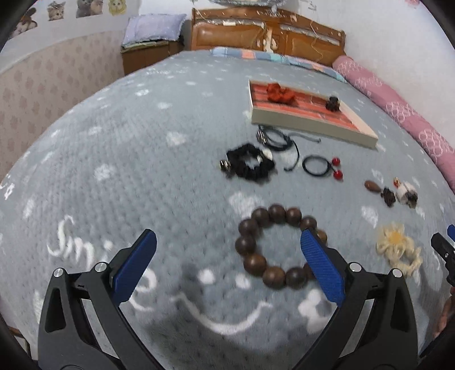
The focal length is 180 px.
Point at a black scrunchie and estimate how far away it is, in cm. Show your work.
Pixel: (234, 156)
Edge pixels: (233, 149), (266, 177)
Apparent span = √((266 − 233)² + (177 − 149)²) = 43 px
Real span ≈ 5.9 cm
Depth = focal length × real span ÷ apparent span = 180 × 5.9 ÷ 43 = 24.7 cm
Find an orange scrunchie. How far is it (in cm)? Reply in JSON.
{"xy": [277, 94], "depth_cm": 41.6}
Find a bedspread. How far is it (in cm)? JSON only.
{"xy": [128, 162], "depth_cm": 22.1}
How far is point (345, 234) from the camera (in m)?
0.17
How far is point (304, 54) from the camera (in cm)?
138.2
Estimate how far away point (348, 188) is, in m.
0.23
